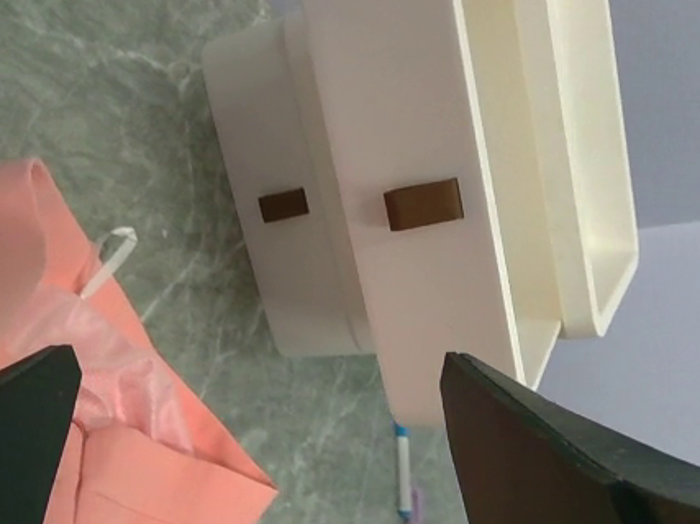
The estimated depth of the point at (x=507, y=343) from the camera is 13.1 in.
In camera coordinates, the point at (x=384, y=280) has a depth of 13.7 in.
The point at (x=631, y=313) and the point at (x=354, y=85) sit about 34.5 in from each other.
Given the point at (x=631, y=313) and the point at (x=354, y=85), the farther one from the lens is the point at (x=631, y=313).
